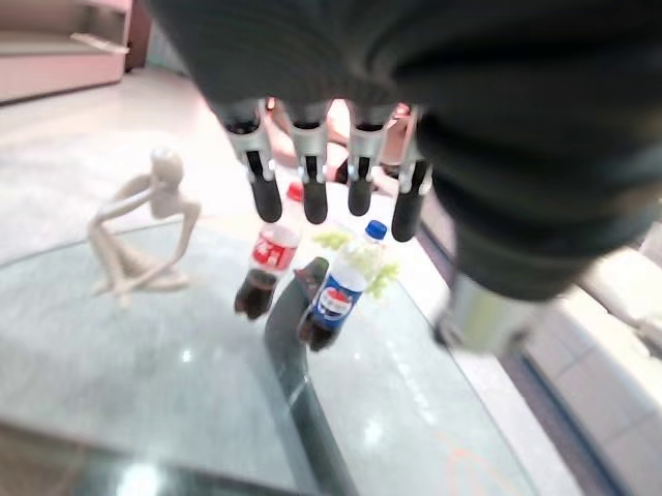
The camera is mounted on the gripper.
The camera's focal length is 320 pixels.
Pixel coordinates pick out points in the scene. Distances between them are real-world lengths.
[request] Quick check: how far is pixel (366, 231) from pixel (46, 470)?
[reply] Approx. 40.3 centimetres.
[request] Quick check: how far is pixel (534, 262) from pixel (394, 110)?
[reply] Approx. 7.7 centimetres.
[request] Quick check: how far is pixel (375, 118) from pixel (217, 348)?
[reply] Approx. 40.6 centimetres.
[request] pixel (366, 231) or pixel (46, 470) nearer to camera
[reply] Pixel (46, 470).
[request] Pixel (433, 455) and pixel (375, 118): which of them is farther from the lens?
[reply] Pixel (433, 455).
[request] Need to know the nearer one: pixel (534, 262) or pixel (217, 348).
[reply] Pixel (534, 262).
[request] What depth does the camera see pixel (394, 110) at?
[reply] Approx. 11.5 centimetres.
